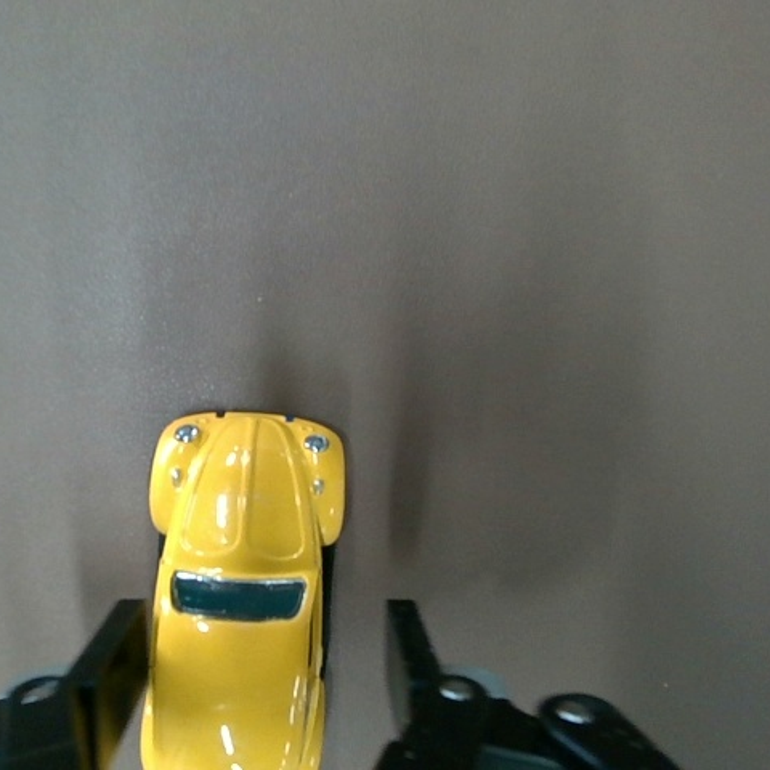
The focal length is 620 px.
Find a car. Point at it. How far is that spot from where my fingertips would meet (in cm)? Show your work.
Where the fingertips would meet: at (265, 627), depth ~ 16.4 cm
Car: at (244, 610), depth ~ 13.5 cm
Ahead = object depth - fingertip depth = 13.5 - 16.4 = -2.9 cm
Right of the fingertips ~ -0.3 cm
Down from the fingertips ~ -1.5 cm
Straight-line distance = sqrt(ahead**2 + right**2 + down**2) = sqrt((-2.9)**2 + (-0.3)**2 + (-1.5)**2) = 3.3 cm
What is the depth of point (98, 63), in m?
0.156
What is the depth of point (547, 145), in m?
0.160
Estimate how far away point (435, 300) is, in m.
0.163
